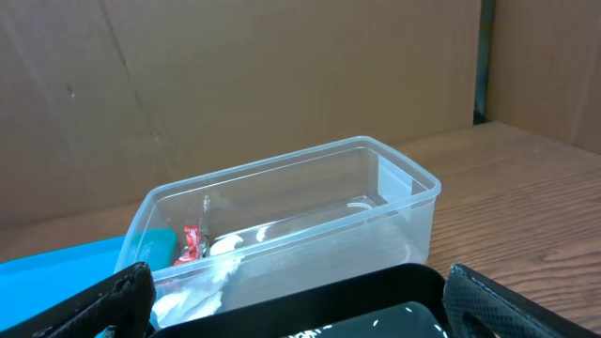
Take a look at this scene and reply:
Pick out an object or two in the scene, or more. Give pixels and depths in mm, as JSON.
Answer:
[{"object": "black tray", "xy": [376, 300], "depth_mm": 287}, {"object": "tub", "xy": [300, 216], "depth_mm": 461}, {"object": "packet", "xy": [192, 245], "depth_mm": 372}]

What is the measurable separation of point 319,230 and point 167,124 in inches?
16.45

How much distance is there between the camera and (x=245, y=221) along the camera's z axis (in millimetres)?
454

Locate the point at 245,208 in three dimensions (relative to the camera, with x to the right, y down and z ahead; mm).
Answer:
(-76, 60, 447)

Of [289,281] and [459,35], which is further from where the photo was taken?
[459,35]

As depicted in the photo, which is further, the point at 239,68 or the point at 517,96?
the point at 517,96

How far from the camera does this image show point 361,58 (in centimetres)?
57.6

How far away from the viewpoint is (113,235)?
507mm

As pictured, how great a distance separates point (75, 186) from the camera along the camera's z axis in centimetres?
58.1

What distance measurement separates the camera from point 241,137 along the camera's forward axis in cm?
59.9

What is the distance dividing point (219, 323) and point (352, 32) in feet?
1.67

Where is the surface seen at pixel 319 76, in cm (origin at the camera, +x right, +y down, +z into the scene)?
(4.2, -17.3, 57.7)

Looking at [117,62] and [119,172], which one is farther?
[119,172]

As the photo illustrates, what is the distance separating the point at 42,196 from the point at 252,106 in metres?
0.44

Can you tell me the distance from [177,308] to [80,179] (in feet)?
1.45

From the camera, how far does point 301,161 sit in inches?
17.17

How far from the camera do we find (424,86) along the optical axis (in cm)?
62.2

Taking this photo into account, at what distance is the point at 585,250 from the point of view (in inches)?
12.46
